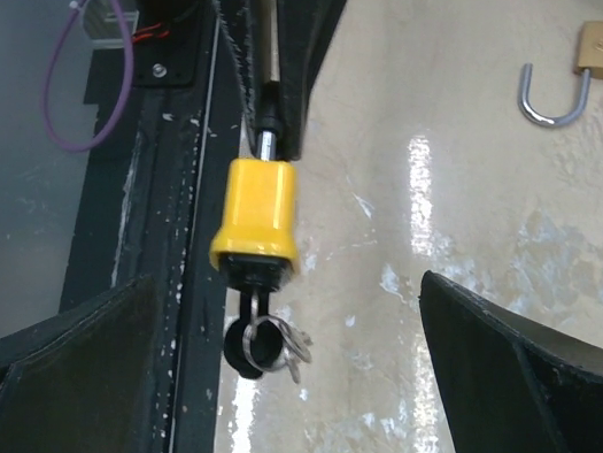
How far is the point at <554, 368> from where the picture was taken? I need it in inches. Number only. 3.0
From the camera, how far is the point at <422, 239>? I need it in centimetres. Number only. 39.0
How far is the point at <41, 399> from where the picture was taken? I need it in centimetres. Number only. 7.9
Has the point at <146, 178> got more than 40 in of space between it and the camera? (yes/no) No
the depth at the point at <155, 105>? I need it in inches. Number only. 17.7
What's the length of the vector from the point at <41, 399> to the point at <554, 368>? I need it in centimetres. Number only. 8.9
